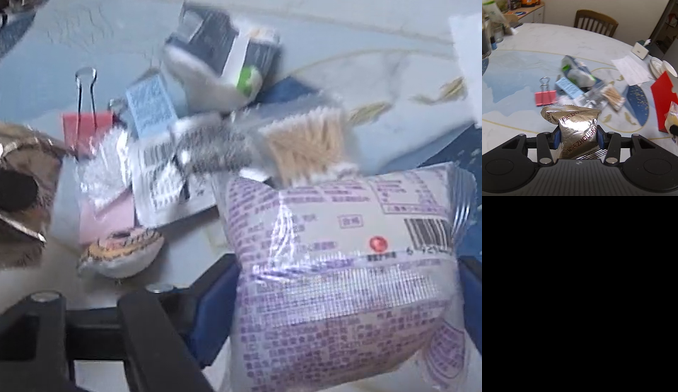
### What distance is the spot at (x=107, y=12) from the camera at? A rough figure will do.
573 mm

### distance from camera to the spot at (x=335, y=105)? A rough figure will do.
377 mm

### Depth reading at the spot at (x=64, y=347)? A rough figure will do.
78 mm

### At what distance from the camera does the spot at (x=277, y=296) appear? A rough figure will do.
123 mm

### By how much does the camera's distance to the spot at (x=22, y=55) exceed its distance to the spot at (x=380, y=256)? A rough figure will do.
440 mm

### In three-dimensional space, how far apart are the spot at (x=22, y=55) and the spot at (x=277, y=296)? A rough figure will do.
545 mm

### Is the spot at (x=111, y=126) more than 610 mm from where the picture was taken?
no

